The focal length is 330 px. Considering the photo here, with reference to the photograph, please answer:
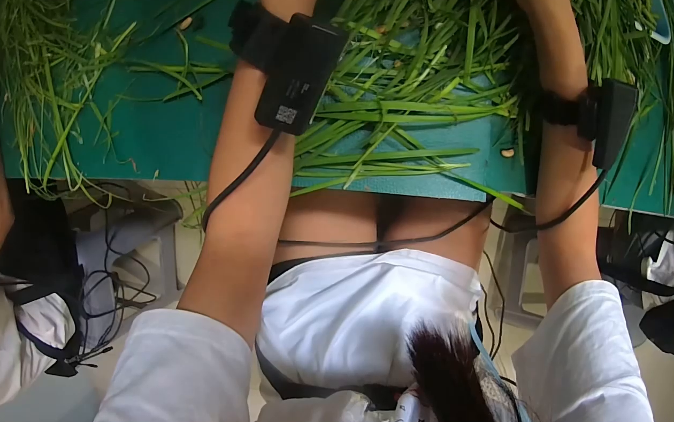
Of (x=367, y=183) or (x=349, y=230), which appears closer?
(x=367, y=183)

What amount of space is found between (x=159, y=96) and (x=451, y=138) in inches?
11.15

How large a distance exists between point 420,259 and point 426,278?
0.04 metres

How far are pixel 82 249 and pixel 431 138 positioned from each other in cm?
80.0

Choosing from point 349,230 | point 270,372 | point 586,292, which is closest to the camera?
point 586,292

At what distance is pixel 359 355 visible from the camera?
353 millimetres

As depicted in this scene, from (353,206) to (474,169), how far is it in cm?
21.6

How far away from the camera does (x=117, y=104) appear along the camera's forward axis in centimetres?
27.7

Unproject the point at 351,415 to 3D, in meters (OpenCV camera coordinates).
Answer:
(0.011, 0.142, 0.196)

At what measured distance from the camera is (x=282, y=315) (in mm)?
399

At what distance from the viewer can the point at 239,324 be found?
0.666 feet

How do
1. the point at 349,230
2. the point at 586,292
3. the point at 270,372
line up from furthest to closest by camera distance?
the point at 349,230 → the point at 270,372 → the point at 586,292

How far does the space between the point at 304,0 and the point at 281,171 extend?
0.13 m

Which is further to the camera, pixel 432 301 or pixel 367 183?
pixel 432 301

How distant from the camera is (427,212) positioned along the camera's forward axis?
1.518ft

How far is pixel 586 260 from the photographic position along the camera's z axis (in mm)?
243

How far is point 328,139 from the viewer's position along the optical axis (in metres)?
0.27

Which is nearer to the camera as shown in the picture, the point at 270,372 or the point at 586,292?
the point at 586,292

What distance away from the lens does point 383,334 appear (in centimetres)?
36.6

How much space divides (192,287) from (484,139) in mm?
277

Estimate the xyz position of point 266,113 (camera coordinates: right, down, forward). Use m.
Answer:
(-0.041, -0.057, 0.184)

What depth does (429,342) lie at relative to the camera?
267 millimetres

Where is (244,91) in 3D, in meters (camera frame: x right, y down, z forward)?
(-0.062, -0.080, 0.203)
